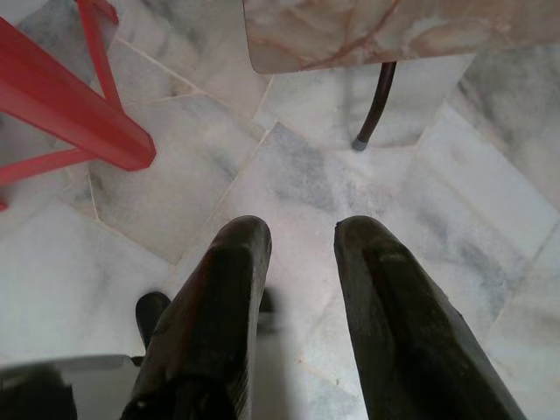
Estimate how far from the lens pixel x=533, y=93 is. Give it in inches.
About 28.5 inches.

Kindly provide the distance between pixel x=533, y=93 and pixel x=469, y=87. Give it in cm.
Best guess: 13.6 centimetres.

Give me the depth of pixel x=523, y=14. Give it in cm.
It's roughly 37.8 centimetres from the lens.

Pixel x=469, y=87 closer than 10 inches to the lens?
no

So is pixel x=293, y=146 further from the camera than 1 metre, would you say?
no

